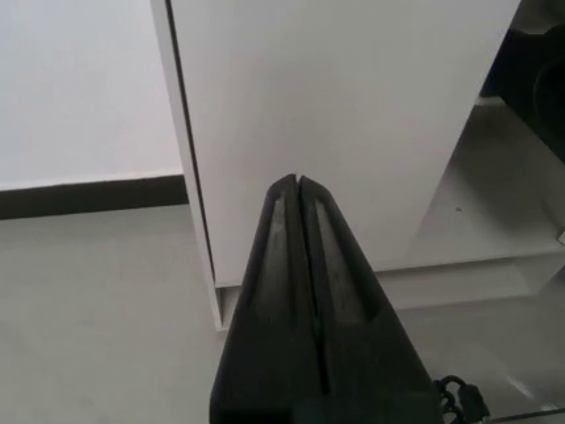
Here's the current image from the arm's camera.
Quick one: depth of the floor at x=13, y=322? In this image, the depth of the floor at x=13, y=322 is roughly 58.8 cm.
Which is closer to where the photo was taken from, pixel x=450, y=144 or pixel x=438, y=354? Comparing pixel x=450, y=144 and pixel x=438, y=354, the smaller distance from the camera belongs to pixel x=450, y=144.
Tell me which of pixel x=532, y=229 and pixel x=518, y=62 is more distant from the lens. Of pixel x=532, y=229 and pixel x=518, y=62, the one with the larger depth is pixel x=532, y=229.
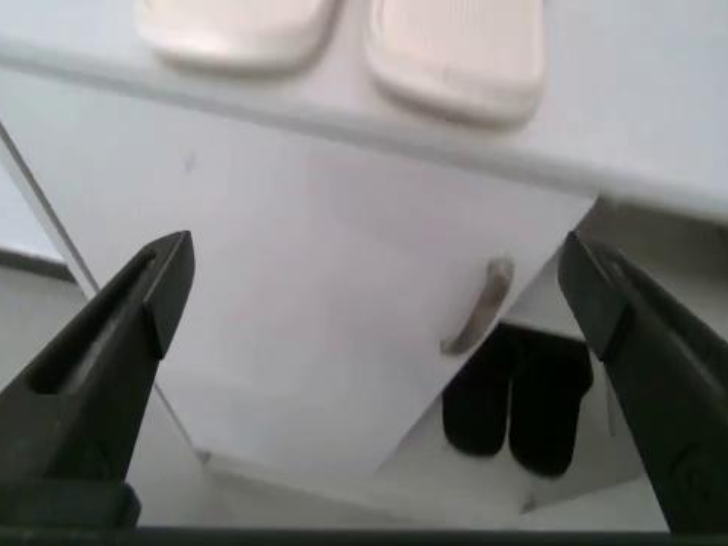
Quick one: depth of pixel x=610, y=299? In this image, the depth of pixel x=610, y=299 is roughly 10.4 cm.
Which is closer to where the photo was taken from, pixel x=619, y=310 or pixel x=718, y=407? Comparing pixel x=619, y=310 and pixel x=718, y=407, the smaller distance from the camera belongs to pixel x=718, y=407.
Tell me which of pixel x=3, y=463 and pixel x=707, y=369 is more distant from the lens. Of pixel x=3, y=463 and pixel x=707, y=369, the one with the larger depth is pixel x=707, y=369.
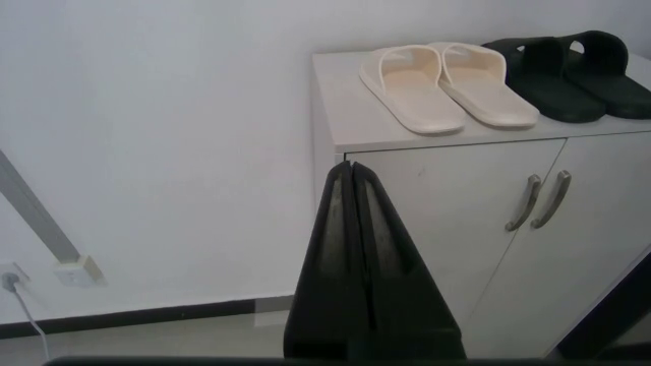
Quick one: depth of the cabinet at x=447, y=212? In this image, the depth of the cabinet at x=447, y=212 is roughly 38.3 cm.
Which is closer to where the photo was taken from, pixel x=391, y=183 or pixel x=92, y=126? Comparing pixel x=391, y=183 and pixel x=92, y=126, the smaller distance from the camera belongs to pixel x=391, y=183.
Tell me which of pixel x=142, y=171 and pixel x=513, y=209 is more distant from the lens. Of pixel x=142, y=171 and pixel x=513, y=209, the one with the larger depth is pixel x=142, y=171.
